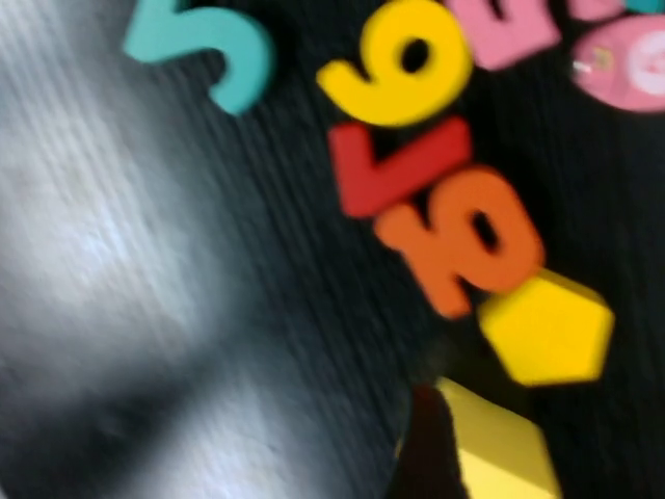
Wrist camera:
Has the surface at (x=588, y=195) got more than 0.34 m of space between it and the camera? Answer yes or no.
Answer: No.
